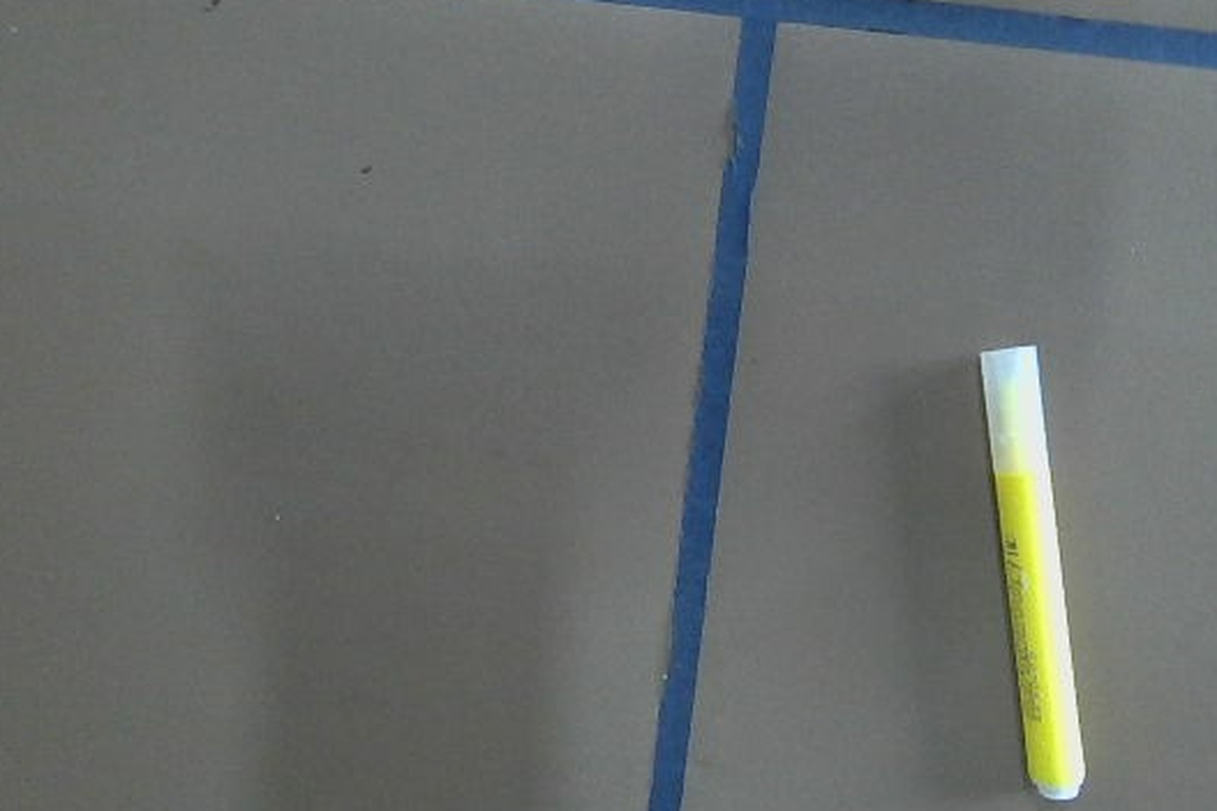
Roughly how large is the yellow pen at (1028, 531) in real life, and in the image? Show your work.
True size ≈ 13.4 cm
Endpoints: (1007, 350), (1059, 798)
Size in the image = sqrt((1059 - 1007)^2 + (798 - 350)^2) = 451 px
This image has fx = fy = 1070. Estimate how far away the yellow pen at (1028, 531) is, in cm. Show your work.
Distance = focal length * true size / size in the image = 1070 * 13.4 / 451 = 31.8 cm
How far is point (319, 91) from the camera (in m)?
0.313
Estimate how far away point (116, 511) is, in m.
0.323
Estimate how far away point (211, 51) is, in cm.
31.3
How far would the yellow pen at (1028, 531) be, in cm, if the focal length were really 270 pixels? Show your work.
Distance = focal length * true size / size in the image = 270 * 13.4 / 451 = 8.0 cm
